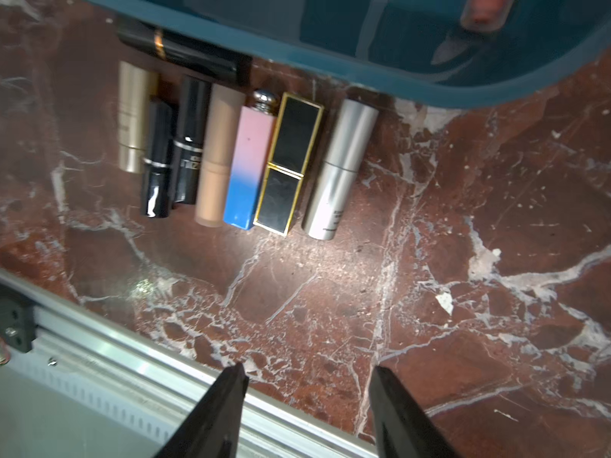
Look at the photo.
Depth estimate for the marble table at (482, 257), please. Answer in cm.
16.3 centimetres

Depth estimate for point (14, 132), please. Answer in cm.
21.3 centimetres

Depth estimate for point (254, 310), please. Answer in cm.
21.4 centimetres

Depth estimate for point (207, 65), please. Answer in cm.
14.8 centimetres

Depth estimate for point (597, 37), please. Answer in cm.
7.4 centimetres

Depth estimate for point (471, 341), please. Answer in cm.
18.1 centimetres

